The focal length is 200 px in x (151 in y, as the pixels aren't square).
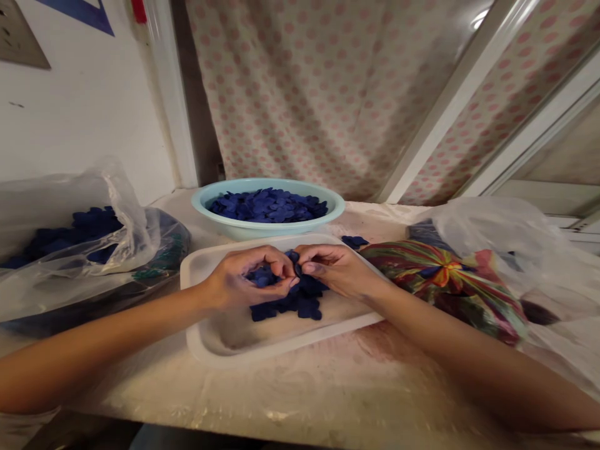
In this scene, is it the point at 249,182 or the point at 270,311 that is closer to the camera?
the point at 270,311

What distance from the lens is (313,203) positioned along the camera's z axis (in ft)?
1.82

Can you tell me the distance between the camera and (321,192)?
1.795 feet

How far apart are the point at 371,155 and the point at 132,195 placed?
80.9 centimetres

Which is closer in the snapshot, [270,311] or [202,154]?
[270,311]

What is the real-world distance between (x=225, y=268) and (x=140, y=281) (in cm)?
16.6

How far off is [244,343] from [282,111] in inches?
33.09

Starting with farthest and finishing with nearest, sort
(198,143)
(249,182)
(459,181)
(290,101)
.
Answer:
(459,181), (198,143), (290,101), (249,182)

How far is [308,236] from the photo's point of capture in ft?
1.30

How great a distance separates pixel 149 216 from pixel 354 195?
0.83 m

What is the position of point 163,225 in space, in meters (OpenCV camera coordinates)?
(-0.261, 0.000, 0.336)

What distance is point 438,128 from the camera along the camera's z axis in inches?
25.56

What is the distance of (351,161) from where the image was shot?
804mm

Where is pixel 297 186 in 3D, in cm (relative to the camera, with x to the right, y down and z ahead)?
(-0.8, -14.3, 56.0)

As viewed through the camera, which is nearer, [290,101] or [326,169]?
[290,101]

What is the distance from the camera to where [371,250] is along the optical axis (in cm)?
40.1

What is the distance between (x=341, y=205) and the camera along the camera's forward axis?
0.46 m

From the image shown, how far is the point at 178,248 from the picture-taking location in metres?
0.29

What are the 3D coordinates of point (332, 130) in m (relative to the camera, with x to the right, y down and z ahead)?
(0.108, -0.430, 0.710)

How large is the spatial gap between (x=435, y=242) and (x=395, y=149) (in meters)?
0.53

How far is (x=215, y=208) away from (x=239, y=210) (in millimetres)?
57

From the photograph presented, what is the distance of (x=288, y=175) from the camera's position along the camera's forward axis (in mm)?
821

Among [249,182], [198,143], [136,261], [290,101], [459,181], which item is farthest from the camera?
[459,181]
